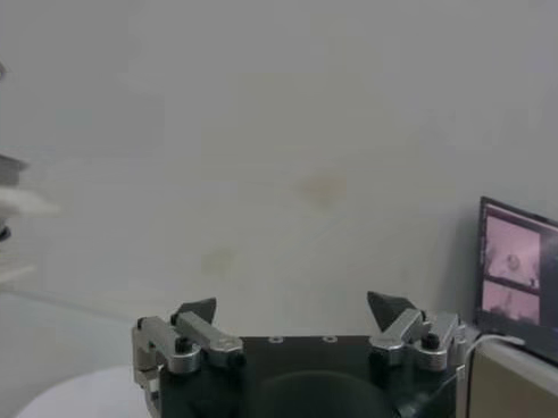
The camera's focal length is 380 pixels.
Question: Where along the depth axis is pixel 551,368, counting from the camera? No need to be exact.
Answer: 497 millimetres

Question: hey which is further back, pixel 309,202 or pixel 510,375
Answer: pixel 309,202

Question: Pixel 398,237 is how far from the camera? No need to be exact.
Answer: 744 millimetres

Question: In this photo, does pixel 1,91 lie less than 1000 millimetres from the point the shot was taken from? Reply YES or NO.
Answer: YES

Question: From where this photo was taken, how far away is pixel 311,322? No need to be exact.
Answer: 706 millimetres

